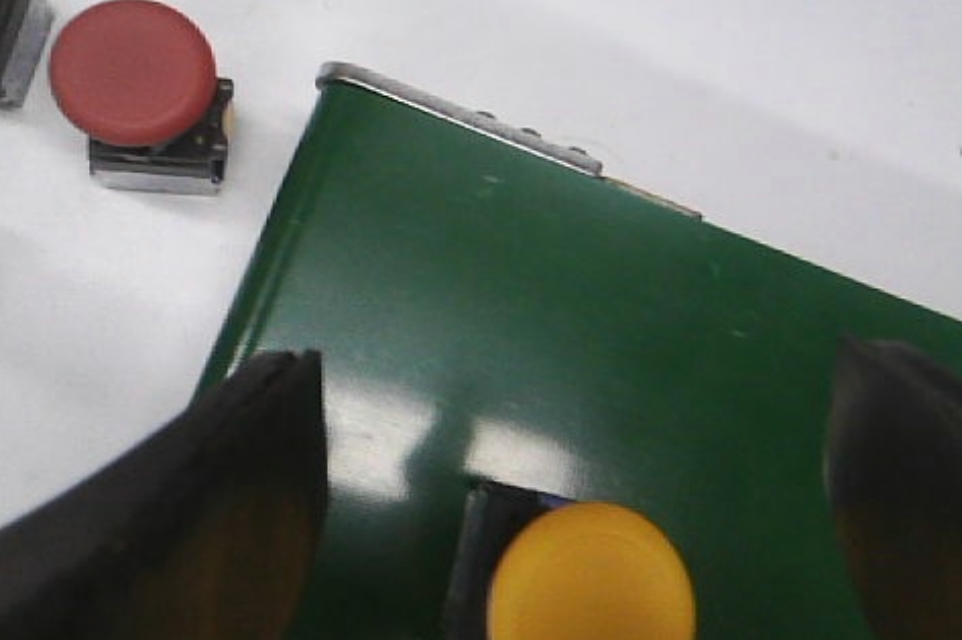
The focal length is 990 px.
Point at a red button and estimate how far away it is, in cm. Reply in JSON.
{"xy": [135, 78], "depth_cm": 24.6}
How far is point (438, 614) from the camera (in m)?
0.239
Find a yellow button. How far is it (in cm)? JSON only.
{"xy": [590, 616], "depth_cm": 17.6}
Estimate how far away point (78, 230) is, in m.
0.301
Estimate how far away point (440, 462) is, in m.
0.247
